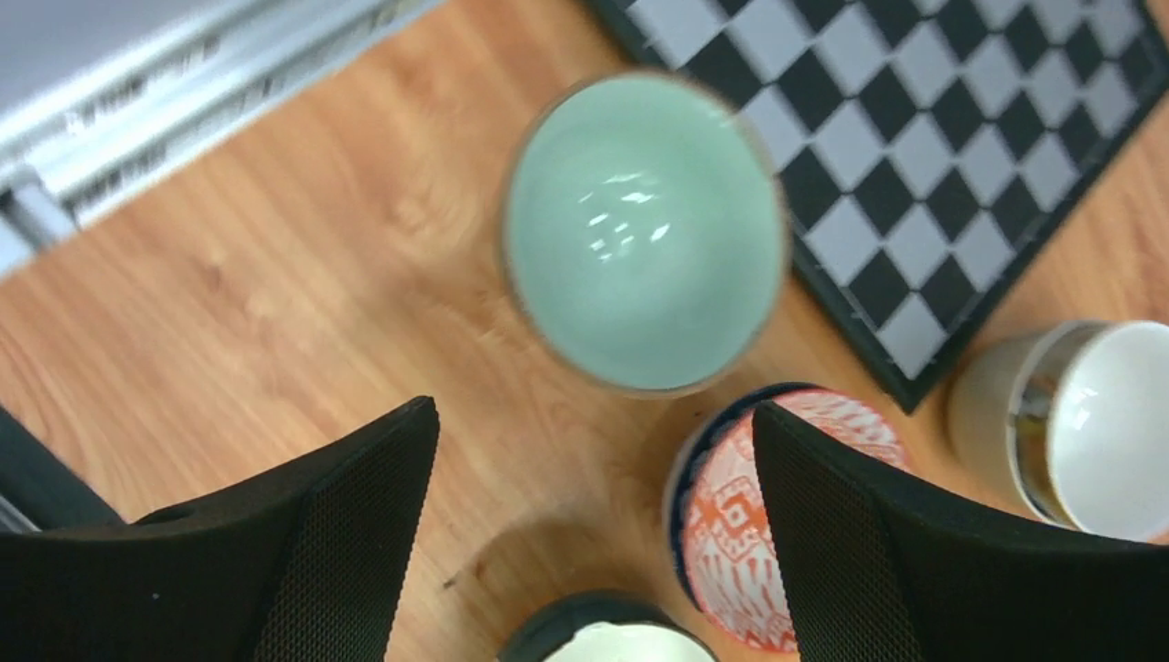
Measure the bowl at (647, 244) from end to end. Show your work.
Physical size ≈ 11.6 cm
Endpoints: (594, 377), (697, 88)
Size in the image = √((697 − 594)² + (377 − 88)²) = 307 px
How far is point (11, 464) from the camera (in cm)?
22.7
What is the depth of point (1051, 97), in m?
0.358
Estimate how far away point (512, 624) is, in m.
0.290
